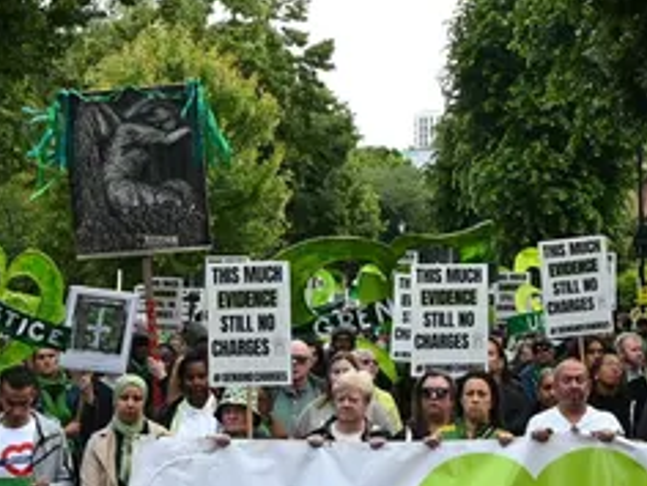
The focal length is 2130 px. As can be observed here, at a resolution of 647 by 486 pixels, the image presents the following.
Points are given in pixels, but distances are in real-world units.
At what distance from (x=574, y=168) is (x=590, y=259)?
37.4 meters

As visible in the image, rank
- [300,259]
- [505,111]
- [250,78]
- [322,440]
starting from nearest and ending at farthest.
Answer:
[322,440]
[300,259]
[505,111]
[250,78]

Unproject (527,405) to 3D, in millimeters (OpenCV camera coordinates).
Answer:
(1451, 1150, 15186)

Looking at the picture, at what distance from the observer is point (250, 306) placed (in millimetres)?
12914

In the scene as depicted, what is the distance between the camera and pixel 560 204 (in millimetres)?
52940

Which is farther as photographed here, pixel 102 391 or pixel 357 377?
pixel 102 391

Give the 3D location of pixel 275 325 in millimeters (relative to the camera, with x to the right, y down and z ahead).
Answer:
(-291, 498, 12887)

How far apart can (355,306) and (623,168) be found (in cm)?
3610

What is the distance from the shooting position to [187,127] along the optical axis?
56.8 feet

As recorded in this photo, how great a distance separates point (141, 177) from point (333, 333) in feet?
7.98

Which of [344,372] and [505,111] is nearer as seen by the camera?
[344,372]

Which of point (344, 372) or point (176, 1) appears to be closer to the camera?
point (344, 372)

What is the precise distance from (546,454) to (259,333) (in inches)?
115

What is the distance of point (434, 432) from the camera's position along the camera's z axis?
11011 millimetres

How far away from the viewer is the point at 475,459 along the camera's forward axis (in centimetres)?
1039

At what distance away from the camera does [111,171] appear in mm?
17833

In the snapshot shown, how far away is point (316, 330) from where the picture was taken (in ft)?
68.0

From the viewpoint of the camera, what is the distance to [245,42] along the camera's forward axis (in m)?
76.1

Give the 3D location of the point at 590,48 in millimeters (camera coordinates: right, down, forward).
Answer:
(2986, -2176, 23911)

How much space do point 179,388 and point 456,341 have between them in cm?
268

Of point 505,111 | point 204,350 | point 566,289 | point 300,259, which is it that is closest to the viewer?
point 204,350

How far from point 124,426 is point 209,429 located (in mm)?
576

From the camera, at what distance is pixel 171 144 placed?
57.5 ft
